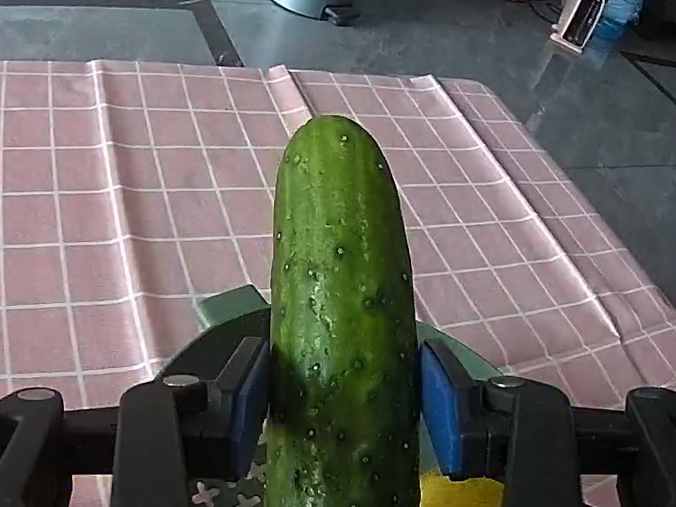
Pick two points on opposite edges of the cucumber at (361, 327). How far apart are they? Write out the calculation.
True size ≈ 3.2 cm
Edges: (271, 324), (415, 329)
Size in pixels = √((415 - 271)² + (329 - 324)²) = 144 px
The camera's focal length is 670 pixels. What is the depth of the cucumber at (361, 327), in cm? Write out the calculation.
Depth = focal length · true size / size in pixels = 670 · 3.2 / 144 = 14.9 cm
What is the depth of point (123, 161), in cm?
44.9
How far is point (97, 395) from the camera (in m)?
0.314
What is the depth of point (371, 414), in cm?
13.1
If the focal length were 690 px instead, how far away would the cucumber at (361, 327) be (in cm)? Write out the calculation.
Depth = focal length · true size / size in pixels = 690 · 3.2 / 144 = 15.3 cm
